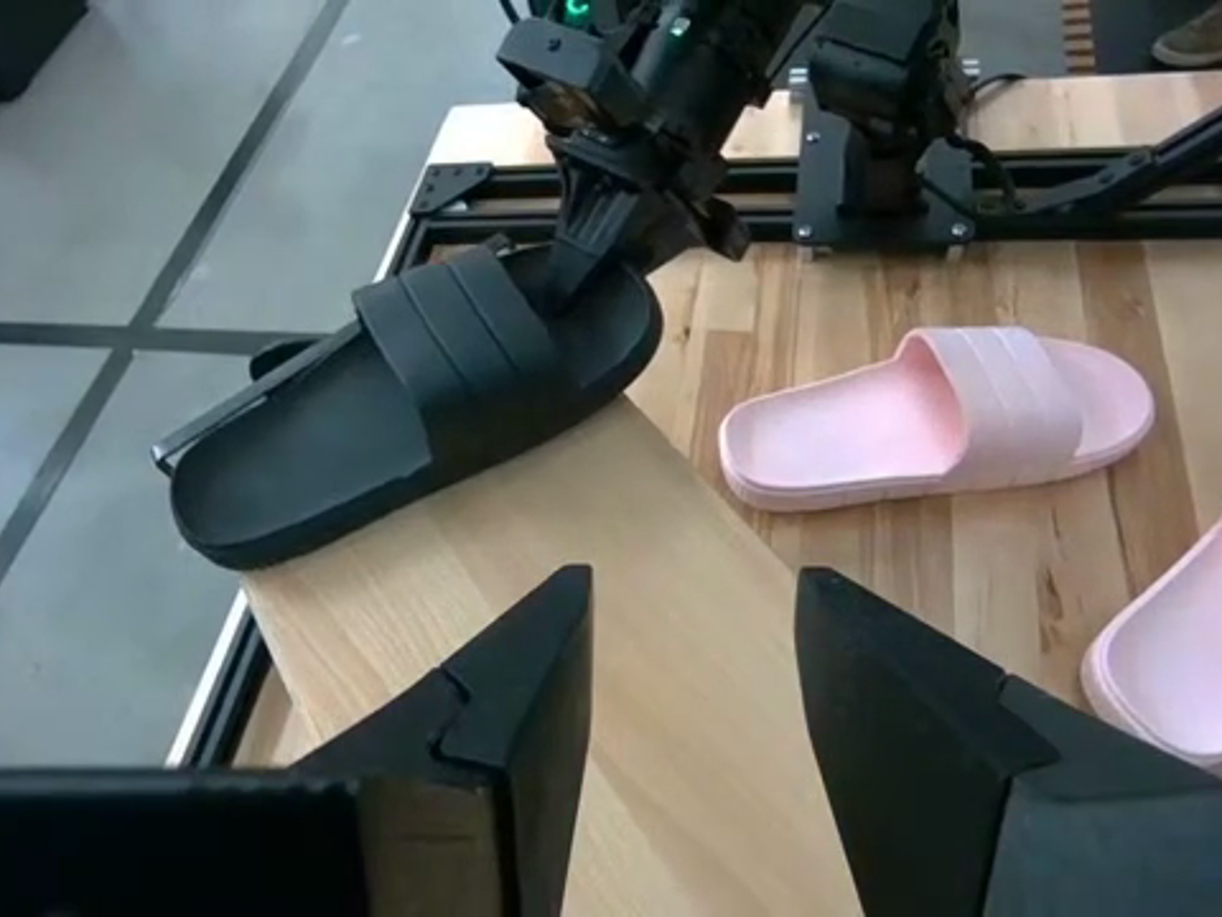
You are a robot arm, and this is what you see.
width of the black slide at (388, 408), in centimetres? Around 9.4 centimetres, I'd say.
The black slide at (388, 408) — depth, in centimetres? 37.5 centimetres, roughly.
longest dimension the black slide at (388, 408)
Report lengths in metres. 0.235 metres, roughly.
